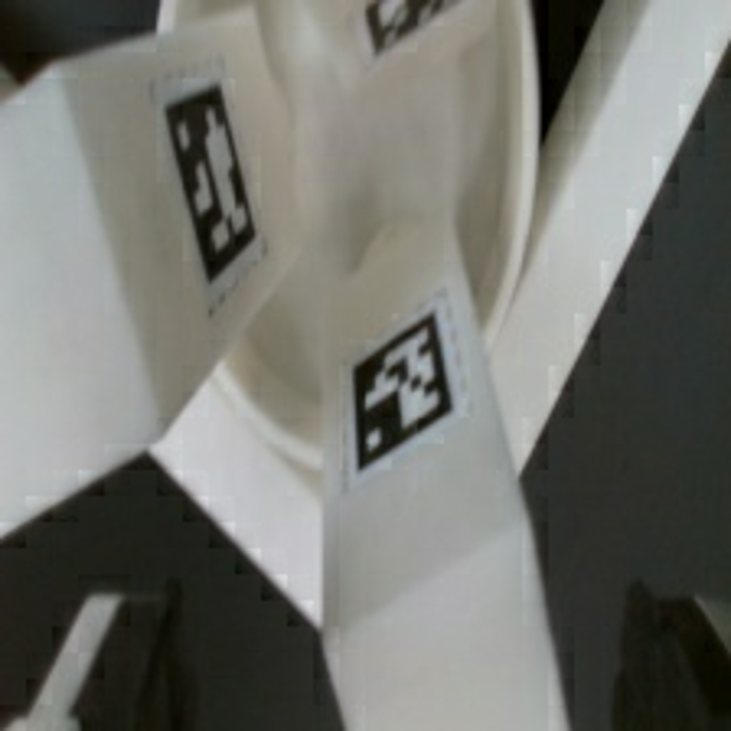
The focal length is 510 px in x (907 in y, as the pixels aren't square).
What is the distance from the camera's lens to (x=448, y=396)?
0.100 meters

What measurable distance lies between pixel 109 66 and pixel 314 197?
78 millimetres

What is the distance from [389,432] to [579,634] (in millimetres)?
132

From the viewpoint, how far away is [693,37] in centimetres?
13.0

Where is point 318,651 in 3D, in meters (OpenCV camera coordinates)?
(-0.020, 0.064, 0.201)

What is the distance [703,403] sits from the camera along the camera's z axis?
0.181 meters

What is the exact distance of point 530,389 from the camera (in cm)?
14.9

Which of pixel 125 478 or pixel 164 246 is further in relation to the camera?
pixel 125 478

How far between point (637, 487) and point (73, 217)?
183 millimetres

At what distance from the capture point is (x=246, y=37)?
12.9cm

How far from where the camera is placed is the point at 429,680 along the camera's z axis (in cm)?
8.7

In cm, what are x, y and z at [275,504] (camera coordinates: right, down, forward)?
(-2.9, 2.5, 15.7)

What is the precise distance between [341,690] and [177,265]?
5.2 cm

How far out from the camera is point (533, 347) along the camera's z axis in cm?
14.6

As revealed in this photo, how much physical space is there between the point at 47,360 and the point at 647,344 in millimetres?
175

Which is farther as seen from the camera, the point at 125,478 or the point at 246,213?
the point at 125,478

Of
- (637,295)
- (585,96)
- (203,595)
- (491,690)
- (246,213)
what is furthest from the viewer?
(203,595)

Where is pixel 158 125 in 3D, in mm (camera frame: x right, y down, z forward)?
(-40, -25, 96)

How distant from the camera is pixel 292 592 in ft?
0.529

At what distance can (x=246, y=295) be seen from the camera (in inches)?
4.44

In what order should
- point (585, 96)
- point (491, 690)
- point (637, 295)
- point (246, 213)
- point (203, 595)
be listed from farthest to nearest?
point (203, 595) > point (637, 295) > point (585, 96) > point (246, 213) > point (491, 690)

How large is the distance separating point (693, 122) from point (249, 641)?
18.5 cm

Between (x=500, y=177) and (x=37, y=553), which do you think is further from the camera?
(x=37, y=553)
